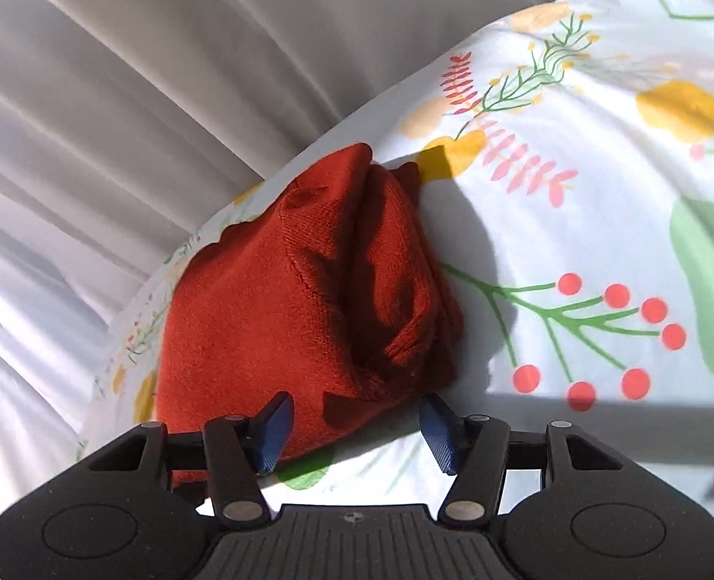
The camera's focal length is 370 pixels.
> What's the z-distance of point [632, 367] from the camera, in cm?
11.4 cm
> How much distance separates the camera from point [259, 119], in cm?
46.2 cm
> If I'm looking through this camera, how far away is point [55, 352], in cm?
66.6 cm
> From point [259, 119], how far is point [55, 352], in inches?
28.2 in
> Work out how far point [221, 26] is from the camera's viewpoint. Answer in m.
0.360 m
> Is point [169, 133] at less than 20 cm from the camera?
no
